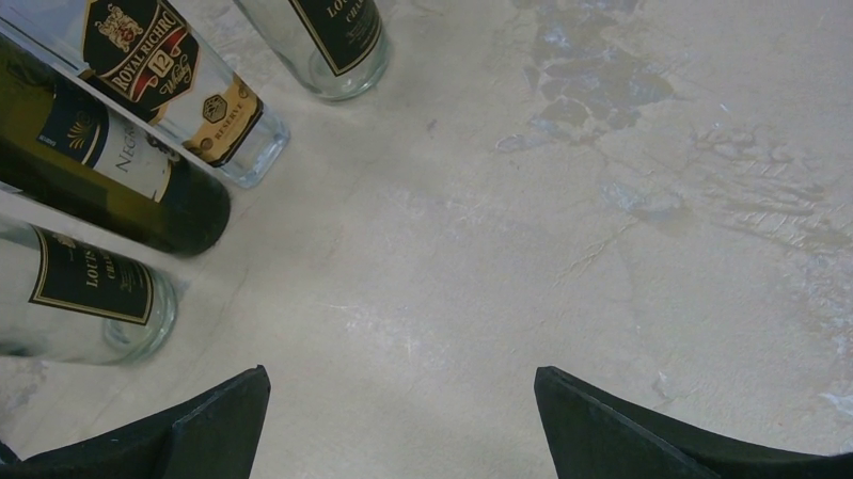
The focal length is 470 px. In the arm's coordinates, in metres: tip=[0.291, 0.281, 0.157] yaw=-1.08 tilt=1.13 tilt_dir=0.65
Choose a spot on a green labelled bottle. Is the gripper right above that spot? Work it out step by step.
Green labelled bottle: pixel (36, 136)
Where the gripper would land: (481, 405)
Offset right in the picture ~ -0.195 m
Offset up in the picture ~ 0.129 m
Picture right, in the arm's axes = (cos(yaw), sin(yaw)) = (cos(-1.08), sin(-1.08)) = (0.471, -0.882)
Picture up, in the arm's axes = (-sin(yaw), cos(yaw)) = (0.882, 0.471)
Move = offset right * picture right + offset up * picture up = -0.195 * (0.471, -0.882) + 0.129 * (0.882, 0.471) = (0.022, 0.233) m
Target = tip + move = (0.291, 0.281) + (0.022, 0.233) = (0.313, 0.514) m
Distance to move = sqrt(0.022**2 + 0.233**2) = 0.234 m
Lined up (within 0.02 m)? 0.234 >= 0.02, so no
